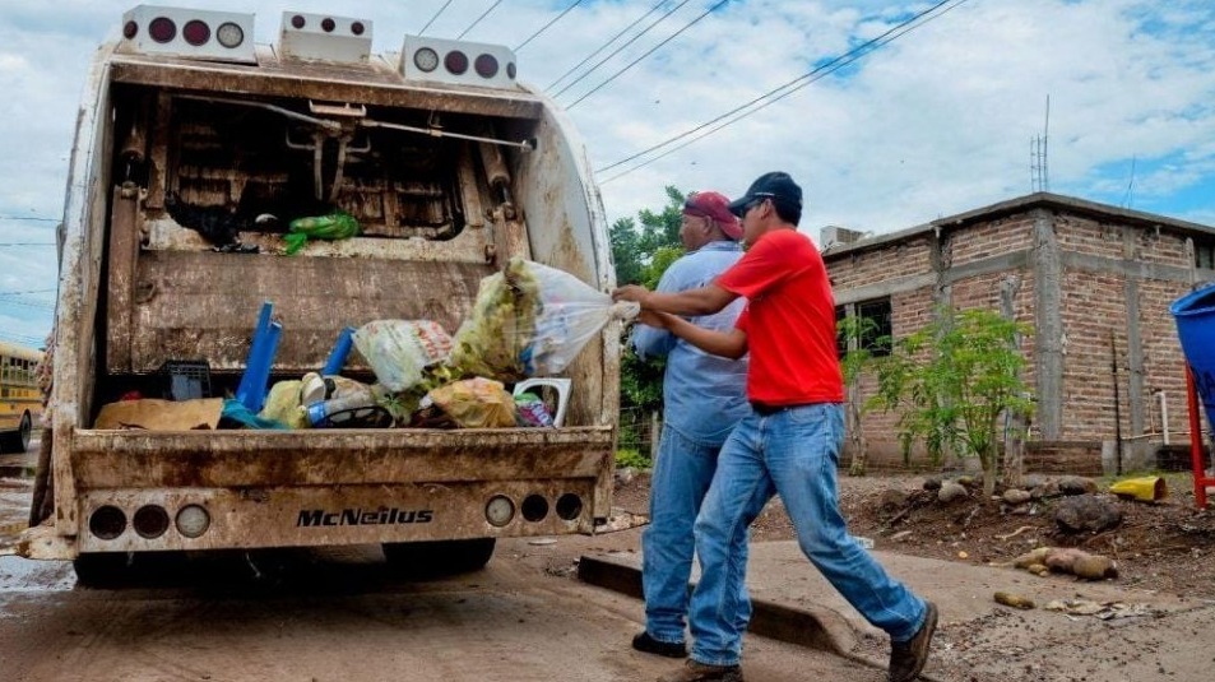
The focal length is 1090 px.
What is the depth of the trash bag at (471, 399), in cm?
393.8
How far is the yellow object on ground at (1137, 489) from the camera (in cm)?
647.7
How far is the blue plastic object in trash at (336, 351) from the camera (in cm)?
444.1
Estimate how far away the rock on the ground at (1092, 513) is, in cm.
590.6
